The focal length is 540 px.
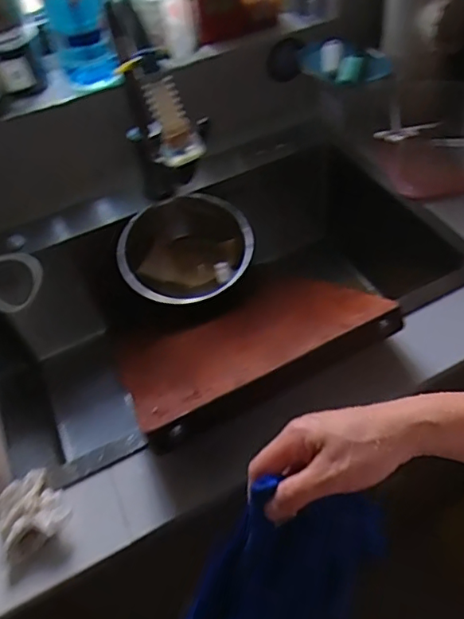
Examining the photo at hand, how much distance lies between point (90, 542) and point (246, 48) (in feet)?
2.512

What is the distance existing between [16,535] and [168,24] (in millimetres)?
704

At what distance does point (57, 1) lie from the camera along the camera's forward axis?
0.749 metres

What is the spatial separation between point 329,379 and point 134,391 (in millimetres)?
217

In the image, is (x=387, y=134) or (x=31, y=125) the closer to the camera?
(x=387, y=134)

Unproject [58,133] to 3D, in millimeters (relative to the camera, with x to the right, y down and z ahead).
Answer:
(-276, -282, 870)

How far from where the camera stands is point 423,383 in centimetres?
62.4

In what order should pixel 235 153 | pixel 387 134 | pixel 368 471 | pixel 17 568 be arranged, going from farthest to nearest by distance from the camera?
pixel 235 153 > pixel 387 134 > pixel 17 568 > pixel 368 471

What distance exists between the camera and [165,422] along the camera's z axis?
53.4 centimetres

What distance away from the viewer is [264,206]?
1.040 m

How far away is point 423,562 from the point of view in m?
0.857

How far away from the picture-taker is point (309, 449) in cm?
37.8

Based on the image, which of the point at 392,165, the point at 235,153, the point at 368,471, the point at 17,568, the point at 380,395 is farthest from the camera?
the point at 235,153

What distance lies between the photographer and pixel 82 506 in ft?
1.854

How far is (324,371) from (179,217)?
37.9cm

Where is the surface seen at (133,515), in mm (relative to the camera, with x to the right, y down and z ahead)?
(-96, 202, 556)

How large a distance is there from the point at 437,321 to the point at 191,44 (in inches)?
22.44

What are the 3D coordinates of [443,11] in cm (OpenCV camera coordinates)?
(32.6, -45.9, 79.1)

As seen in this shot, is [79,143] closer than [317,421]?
No

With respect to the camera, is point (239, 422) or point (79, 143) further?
point (79, 143)

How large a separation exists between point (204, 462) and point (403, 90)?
0.653m

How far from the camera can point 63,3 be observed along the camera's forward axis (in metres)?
0.744

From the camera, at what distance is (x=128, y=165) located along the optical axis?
3.074ft
